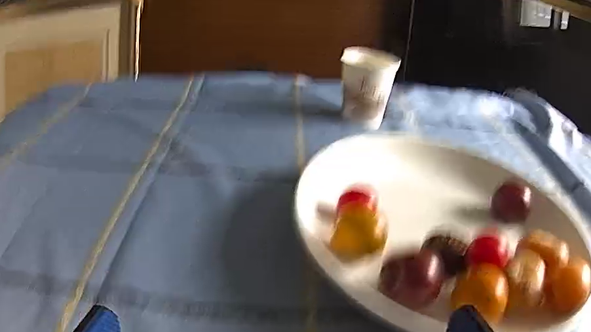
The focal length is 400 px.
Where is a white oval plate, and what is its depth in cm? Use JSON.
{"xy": [428, 184], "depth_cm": 37.7}
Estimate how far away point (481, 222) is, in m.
0.338
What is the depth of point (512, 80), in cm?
120.5
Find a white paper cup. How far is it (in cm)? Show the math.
Pixel: (370, 73)
Opposite edges: (342, 79), (390, 94)
Span in pixels = sqrt((390 - 342)**2 + (94 - 79)**2) = 50 px
Real span ~ 6.2 cm
Distance from the camera = focal length * real span / span in pixels = 400 * 6.2 / 50 = 49.6 cm
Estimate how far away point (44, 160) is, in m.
0.376
